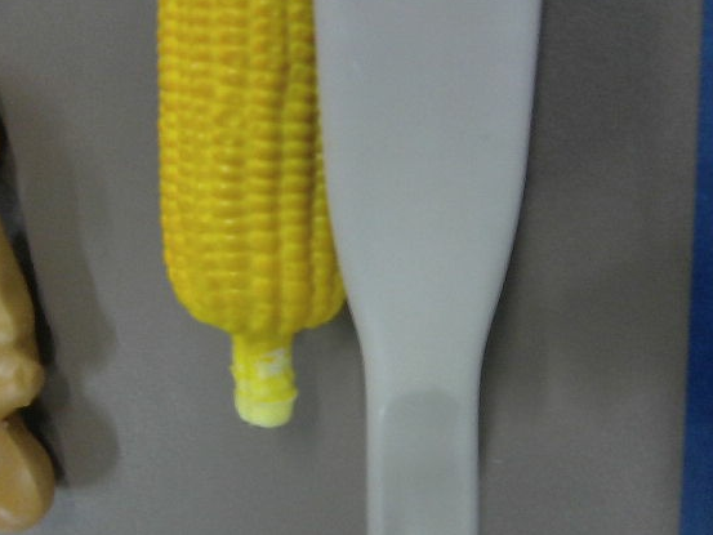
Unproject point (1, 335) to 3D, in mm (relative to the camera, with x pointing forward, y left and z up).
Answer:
(226, 133, -26)

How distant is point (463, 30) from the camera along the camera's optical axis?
109 millimetres

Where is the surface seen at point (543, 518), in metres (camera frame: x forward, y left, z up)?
(0.174, -0.055, -0.074)

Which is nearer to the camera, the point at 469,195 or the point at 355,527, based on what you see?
the point at 469,195

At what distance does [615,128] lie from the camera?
0.474ft

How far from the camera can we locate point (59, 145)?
0.720ft

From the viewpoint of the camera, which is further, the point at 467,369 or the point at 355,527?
the point at 355,527

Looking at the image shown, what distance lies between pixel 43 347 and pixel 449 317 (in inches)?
7.70

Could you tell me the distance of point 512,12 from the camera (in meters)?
0.111

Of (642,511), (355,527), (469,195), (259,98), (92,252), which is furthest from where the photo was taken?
(92,252)

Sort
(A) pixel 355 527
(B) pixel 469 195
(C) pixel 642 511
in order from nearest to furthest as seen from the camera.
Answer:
(B) pixel 469 195, (C) pixel 642 511, (A) pixel 355 527

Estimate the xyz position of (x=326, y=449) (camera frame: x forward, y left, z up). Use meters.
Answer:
(0.200, 0.010, -0.061)

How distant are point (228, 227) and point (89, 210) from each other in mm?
99

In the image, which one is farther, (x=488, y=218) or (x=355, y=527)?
(x=355, y=527)

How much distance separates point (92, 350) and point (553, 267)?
178 millimetres

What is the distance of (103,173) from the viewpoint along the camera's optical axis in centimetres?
21.4

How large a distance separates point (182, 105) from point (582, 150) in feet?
0.327

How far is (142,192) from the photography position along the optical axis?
0.685 feet

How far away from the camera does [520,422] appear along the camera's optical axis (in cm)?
17.0

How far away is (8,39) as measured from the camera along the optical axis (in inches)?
8.59

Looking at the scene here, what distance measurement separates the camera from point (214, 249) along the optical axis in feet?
0.488

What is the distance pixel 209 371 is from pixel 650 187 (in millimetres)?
153

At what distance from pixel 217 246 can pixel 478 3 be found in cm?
8.2
